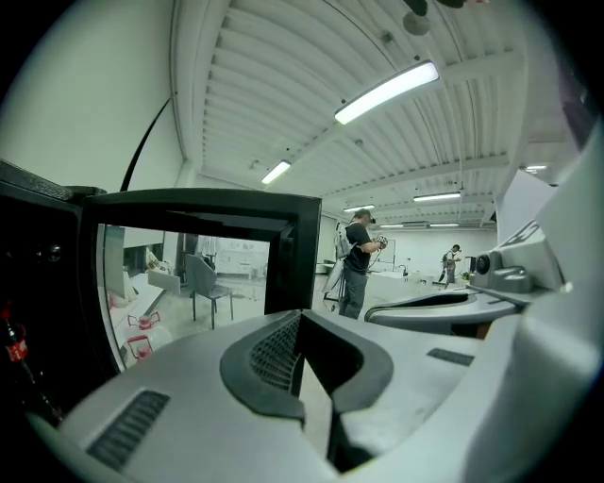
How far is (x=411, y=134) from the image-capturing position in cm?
171.0

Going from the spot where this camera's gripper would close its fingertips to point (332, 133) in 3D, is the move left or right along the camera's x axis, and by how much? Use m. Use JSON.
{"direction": "right", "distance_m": 0.496}

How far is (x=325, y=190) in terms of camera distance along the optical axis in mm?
4587

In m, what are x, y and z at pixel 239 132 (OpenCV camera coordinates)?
(-1.164, -2.031, 2.174)

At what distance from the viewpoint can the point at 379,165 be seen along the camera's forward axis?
2.79 metres

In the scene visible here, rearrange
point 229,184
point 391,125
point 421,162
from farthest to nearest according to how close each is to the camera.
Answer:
point 229,184 > point 421,162 > point 391,125

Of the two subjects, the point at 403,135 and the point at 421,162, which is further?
the point at 421,162

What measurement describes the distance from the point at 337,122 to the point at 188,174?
10.436 ft

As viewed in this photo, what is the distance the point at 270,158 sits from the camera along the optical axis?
3050 mm

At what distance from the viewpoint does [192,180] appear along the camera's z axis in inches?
117.66

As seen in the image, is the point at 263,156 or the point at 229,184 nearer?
the point at 263,156

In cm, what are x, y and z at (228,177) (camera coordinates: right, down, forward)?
(-221.8, -192.5, 389.0)

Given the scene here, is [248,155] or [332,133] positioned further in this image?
[248,155]

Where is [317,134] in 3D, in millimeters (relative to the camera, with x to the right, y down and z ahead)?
(285, -1877, 2171)

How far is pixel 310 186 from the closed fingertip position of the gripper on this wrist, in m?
4.66

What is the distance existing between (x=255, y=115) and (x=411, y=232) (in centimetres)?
627.5

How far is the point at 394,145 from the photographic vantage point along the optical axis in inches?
82.31

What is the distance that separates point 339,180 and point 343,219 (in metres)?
2.08

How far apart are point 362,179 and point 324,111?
7.648 feet

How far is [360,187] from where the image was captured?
3861mm

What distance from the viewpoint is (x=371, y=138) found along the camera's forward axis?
6.745 ft

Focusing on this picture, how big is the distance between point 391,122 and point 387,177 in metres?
1.83

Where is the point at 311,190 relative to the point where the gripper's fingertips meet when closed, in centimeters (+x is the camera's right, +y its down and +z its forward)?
(34.8, -177.2, 457.2)

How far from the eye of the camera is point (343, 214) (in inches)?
220.69

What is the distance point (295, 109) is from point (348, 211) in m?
4.41

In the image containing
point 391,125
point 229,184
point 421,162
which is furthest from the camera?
point 229,184
